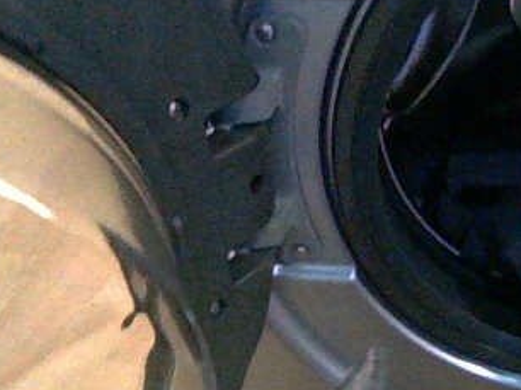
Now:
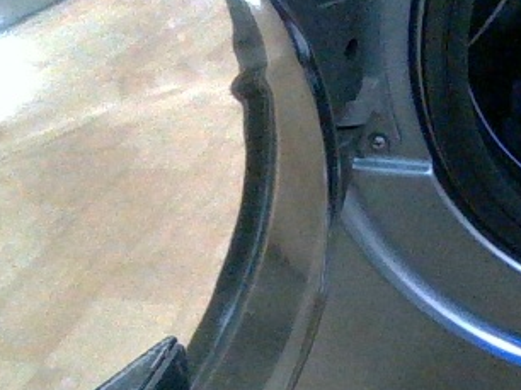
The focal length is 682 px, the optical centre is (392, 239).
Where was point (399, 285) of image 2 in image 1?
[333, 378]
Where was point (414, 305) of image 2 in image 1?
out of view
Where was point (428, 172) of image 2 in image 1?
[351, 277]
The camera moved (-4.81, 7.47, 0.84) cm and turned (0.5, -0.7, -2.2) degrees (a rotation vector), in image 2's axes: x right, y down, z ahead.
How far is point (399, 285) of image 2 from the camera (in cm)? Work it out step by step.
Match in image 1: (333, 378)
Lens distortion: small
With the camera's turn undone = (333, 378) rotated by (-0.5, 0.7, 2.2) degrees = (336, 382)
Shift in y = 382 - 285 = 97 px
Pixels from centre = 382 - 239 = 143 px
Depth = (focal length × move down - pixels from centre × move ahead) / shift = (682 × 7.47 - 143 × 0.84) / 97 = (5094.54 - 120.12) / 97 = 4974.42 / 97 = 51.3 cm
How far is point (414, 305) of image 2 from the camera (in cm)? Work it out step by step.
Match in image 1: out of view, so can't triangulate
Depth by eye ≈ 52.5 cm
